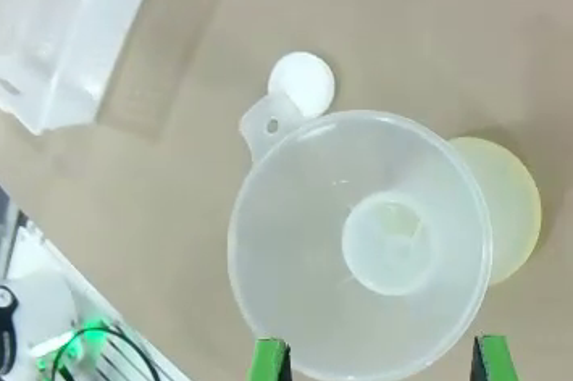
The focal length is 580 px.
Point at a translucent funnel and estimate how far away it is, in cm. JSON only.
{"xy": [360, 225], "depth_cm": 25.9}
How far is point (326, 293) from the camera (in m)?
0.24
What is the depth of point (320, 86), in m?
0.43
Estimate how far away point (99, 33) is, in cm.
47.7
